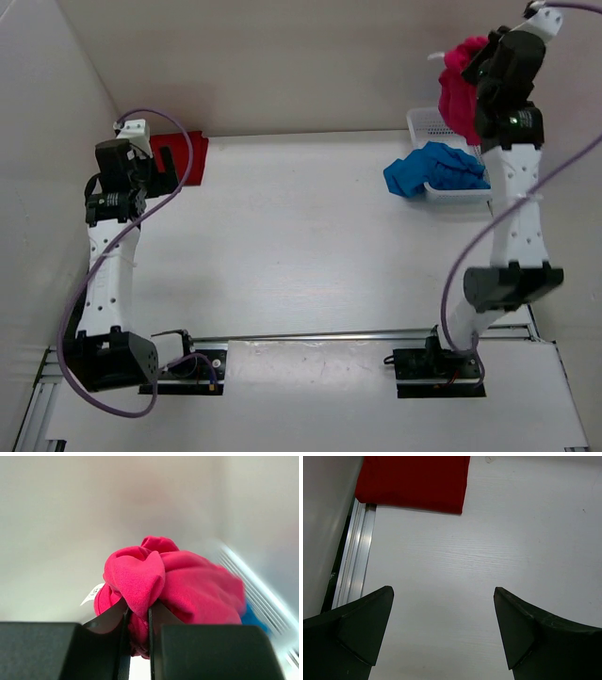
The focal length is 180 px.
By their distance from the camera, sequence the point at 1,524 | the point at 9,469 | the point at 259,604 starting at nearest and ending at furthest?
the point at 9,469 < the point at 1,524 < the point at 259,604

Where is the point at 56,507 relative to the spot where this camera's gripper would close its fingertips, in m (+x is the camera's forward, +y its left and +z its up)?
(0.202, 0.174, 0.140)

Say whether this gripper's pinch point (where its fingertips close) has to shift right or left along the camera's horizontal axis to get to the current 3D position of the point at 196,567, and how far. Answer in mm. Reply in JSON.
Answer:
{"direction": "right", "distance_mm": 42}

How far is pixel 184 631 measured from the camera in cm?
3.3

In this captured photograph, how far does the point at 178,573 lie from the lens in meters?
0.125

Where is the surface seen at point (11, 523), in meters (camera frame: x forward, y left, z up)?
(0.345, 0.265, 0.091)

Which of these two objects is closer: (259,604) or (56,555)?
(56,555)

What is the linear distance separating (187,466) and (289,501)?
20.3 centimetres

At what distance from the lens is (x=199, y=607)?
115 millimetres

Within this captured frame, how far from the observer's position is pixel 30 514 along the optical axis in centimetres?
34.6

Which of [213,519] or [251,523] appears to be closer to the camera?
[251,523]

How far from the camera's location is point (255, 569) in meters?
0.489

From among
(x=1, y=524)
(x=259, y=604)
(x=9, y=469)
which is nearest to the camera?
(x=9, y=469)

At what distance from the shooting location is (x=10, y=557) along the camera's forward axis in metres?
0.394

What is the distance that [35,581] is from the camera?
46.5 centimetres

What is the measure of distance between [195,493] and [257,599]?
1.081 feet

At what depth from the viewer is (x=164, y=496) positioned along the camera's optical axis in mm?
415

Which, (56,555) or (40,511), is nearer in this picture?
(40,511)

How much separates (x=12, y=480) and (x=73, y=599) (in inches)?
14.26

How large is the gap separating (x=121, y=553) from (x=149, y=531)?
35.4cm

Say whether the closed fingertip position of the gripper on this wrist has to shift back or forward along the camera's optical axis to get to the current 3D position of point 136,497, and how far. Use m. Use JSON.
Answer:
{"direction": "forward", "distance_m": 0.245}

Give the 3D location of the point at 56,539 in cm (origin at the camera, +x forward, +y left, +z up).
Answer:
(40.0, 20.6, 6.9)

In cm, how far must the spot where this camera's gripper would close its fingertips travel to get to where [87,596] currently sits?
47.9

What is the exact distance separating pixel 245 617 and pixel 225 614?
45.4 centimetres

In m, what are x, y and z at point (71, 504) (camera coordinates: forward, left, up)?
(0.358, 0.154, 0.130)

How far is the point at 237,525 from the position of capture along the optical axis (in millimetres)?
470

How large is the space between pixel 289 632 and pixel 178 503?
39.7 centimetres
